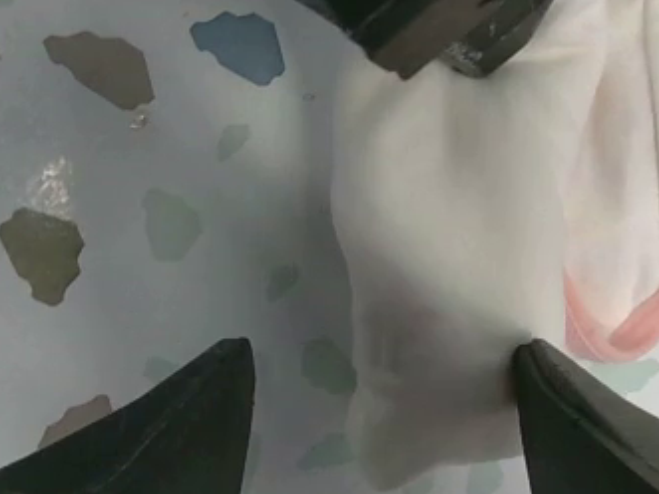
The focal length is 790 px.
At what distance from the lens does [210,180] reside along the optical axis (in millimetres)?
161

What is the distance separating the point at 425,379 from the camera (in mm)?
146

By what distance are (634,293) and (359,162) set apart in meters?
0.072

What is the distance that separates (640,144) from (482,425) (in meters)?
0.065

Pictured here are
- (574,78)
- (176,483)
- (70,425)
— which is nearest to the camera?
(176,483)

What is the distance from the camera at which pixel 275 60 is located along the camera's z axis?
0.517 ft

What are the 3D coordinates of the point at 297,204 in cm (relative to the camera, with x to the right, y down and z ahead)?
(-0.6, -0.9, 16.5)

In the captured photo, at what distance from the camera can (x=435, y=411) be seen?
0.148 meters

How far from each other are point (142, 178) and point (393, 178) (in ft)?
0.174

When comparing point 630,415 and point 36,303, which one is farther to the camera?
point 36,303

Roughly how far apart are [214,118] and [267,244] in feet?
0.092

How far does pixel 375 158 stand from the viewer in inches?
5.36

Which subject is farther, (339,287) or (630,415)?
(339,287)

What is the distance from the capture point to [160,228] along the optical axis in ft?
0.531

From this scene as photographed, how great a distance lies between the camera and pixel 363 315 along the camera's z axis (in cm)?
14.6

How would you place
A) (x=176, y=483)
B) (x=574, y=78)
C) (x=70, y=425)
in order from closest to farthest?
(x=176, y=483) < (x=574, y=78) < (x=70, y=425)

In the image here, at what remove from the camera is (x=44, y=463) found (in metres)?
0.088

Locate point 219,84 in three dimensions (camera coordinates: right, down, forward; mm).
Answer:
(-21, -32, 157)

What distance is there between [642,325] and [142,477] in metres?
0.125

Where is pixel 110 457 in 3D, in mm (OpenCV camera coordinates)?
(-25, 24, 90)

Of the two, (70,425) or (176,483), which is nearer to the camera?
(176,483)

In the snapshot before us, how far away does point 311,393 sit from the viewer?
175 mm
